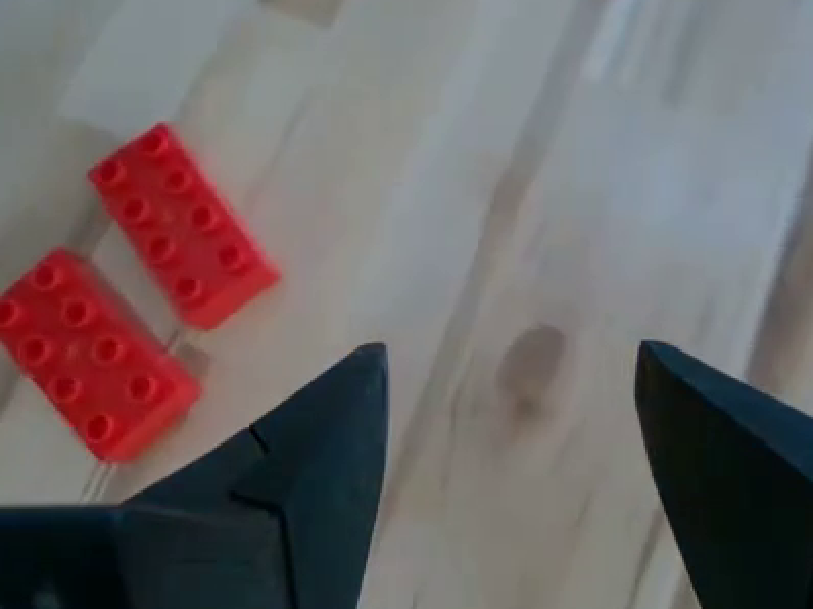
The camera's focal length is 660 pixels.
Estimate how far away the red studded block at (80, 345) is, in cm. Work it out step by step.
True span ~ 6.6 cm
Opposite edges: (20, 278), (160, 435)
Span in the image = sqrt((160 - 20)**2 + (435 - 278)**2) = 210 px
Depth = focal length * true span / span in the image = 660 * 6.6 / 210 = 20.7 cm
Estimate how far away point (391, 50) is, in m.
0.248
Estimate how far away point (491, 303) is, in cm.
22.1
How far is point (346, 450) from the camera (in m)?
0.079
